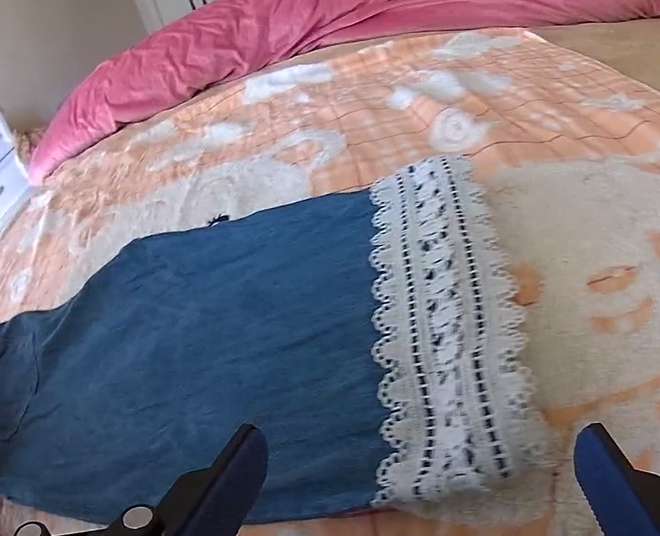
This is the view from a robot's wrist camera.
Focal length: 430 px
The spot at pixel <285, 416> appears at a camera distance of 18.8 centimeters.
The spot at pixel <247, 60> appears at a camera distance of 85.8 centimeters.
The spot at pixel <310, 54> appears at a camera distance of 80.8 centimeters.
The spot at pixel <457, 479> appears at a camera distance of 13.2 centimeters.
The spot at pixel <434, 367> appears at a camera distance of 17.0 centimeters.
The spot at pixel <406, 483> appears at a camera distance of 14.3 centimeters.
